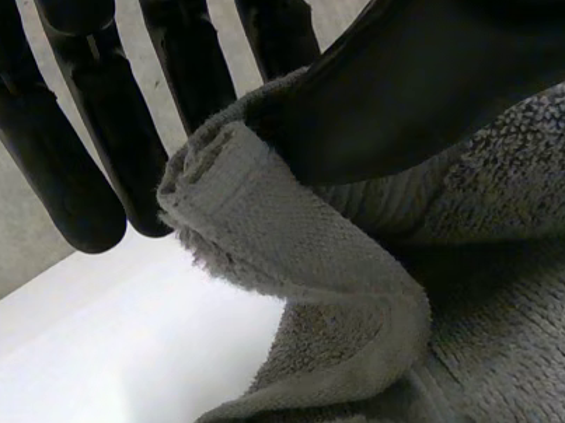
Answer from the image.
what is distance of the point at (20,321) to the camera
a. 21.7 centimetres b. 14.8 centimetres c. 46.9 centimetres d. 31.9 centimetres
=> c
Judging from the image, how far is the point at (227,6) from the point at (243,341)?
a. 39.2 centimetres b. 20.8 centimetres
=> a
Say how far the point at (103,258) is from the point at (21,320).
a. 13.1 centimetres b. 9.0 centimetres
=> b
Which one is more distant from the lens: the point at (227,6) or the point at (122,308)?
a. the point at (122,308) b. the point at (227,6)
=> b
Is the point at (103,258) nearer to the camera than the point at (243,341), or the other way round?
a. the point at (103,258) b. the point at (243,341)
=> b
